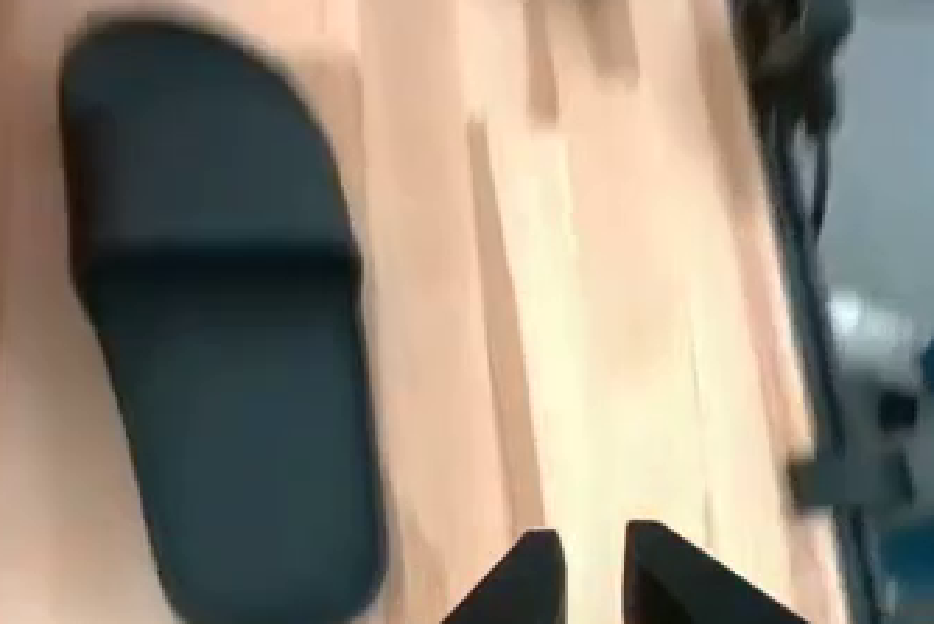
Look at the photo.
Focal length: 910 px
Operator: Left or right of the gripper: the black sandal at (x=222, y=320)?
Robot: left
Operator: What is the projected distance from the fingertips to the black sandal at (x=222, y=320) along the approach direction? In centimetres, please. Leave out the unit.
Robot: 19.9
